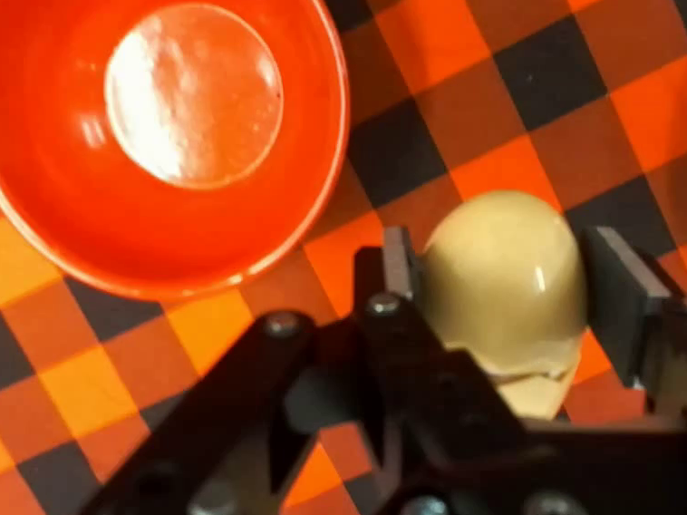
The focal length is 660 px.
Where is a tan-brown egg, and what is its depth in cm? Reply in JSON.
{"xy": [502, 268], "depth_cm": 15.4}
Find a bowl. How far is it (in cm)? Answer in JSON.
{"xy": [54, 122], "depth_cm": 31.1}
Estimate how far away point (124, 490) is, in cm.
8.4
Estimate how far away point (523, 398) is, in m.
0.157
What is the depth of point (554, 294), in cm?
15.4
